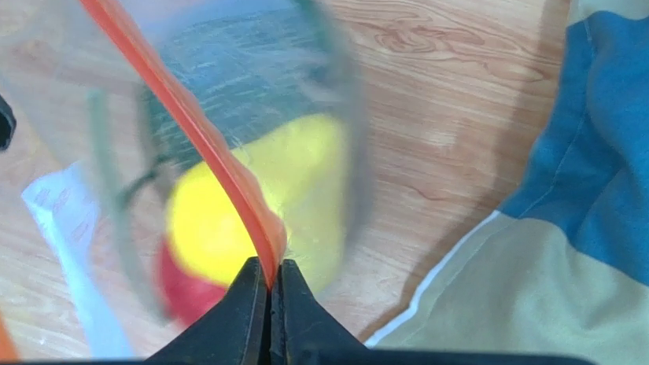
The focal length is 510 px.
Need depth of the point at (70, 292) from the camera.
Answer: Looks like 370mm.
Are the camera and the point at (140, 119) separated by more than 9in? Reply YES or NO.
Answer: YES
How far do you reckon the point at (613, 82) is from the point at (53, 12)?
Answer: That's roughly 406mm.
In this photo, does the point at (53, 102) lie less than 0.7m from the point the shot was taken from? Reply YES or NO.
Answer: YES
